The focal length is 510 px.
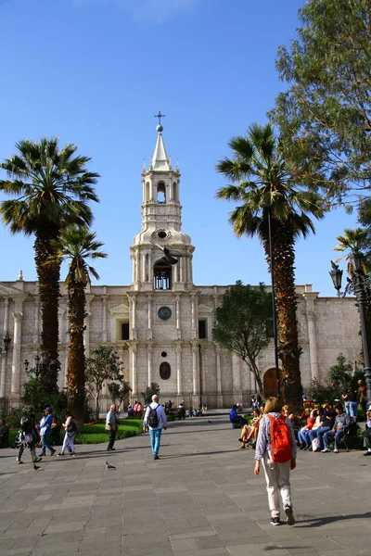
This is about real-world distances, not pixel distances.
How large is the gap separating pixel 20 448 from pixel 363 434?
9.09 metres

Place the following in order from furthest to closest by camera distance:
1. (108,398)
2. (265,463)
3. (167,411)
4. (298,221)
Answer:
(108,398), (167,411), (298,221), (265,463)

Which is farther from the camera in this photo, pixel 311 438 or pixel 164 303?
pixel 164 303

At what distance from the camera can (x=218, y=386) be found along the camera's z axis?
44312mm

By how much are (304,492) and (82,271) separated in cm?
1698

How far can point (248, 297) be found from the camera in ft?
108

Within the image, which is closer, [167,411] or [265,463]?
[265,463]

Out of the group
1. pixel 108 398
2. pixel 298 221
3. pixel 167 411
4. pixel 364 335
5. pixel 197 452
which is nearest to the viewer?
pixel 364 335

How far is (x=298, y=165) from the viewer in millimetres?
15906

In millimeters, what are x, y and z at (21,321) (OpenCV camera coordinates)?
(-14501, 3820, 45000)

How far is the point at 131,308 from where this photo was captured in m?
44.7

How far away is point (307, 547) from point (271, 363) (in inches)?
1602

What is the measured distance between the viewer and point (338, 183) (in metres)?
15.2

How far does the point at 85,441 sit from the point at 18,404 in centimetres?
2593

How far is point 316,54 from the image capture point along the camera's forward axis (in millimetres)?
15398

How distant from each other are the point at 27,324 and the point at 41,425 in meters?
30.9

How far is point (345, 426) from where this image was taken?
13180 millimetres

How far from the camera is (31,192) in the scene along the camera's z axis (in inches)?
897

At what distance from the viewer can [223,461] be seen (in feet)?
42.3

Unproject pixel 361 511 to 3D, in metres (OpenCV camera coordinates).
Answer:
(2.35, 3.14, 6.80)

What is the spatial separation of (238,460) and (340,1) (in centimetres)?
1281

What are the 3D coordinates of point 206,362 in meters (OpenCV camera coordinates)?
(1.85, 7.52, 45.00)
